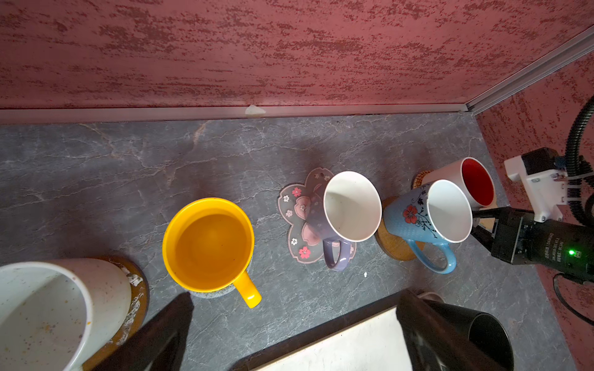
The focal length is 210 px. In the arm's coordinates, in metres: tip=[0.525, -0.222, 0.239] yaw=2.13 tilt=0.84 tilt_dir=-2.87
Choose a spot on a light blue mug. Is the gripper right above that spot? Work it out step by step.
Light blue mug: pixel (428, 215)
Spot straight below the gripper: (248, 273)
Error right in the image ≈ 0.218 m
Error up in the image ≈ 0.067 m
Image right, in the arm's axes = (cos(yaw), sin(yaw)) = (cos(2.13), sin(2.13)) = (-0.531, 0.848)
Image up, in the arm's axes = (-sin(yaw), cos(yaw)) = (-0.848, -0.531)
Move = error right * image right + error up * image up = 0.218 * (-0.531, 0.848) + 0.067 * (-0.848, -0.531) = (-0.173, 0.149) m
Target = tip + move = (0.525, -0.222) + (-0.173, 0.149) = (0.352, -0.073) m
Distance to move = sqrt((-0.173)^2 + 0.149^2) = 0.228 m
Lined up (within 0.02 m)? 0.228 >= 0.02, so no
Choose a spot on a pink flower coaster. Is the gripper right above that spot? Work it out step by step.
Pink flower coaster: pixel (304, 242)
Spot straight below the gripper: (248, 273)
Error right in the image ≈ 0.084 m
Error up in the image ≈ 0.040 m
Image right, in the arm's axes = (cos(yaw), sin(yaw)) = (cos(2.13), sin(2.13)) = (-0.531, 0.848)
Image up, in the arm's axes = (-sin(yaw), cos(yaw)) = (-0.848, -0.531)
Move = error right * image right + error up * image up = 0.084 * (-0.531, 0.848) + 0.040 * (-0.848, -0.531) = (-0.079, 0.050) m
Target = tip + move = (0.525, -0.222) + (-0.079, 0.050) = (0.446, -0.172) m
Distance to move = sqrt((-0.079)^2 + 0.050^2) = 0.093 m
Lined up (within 0.02 m)? 0.093 >= 0.02, so no
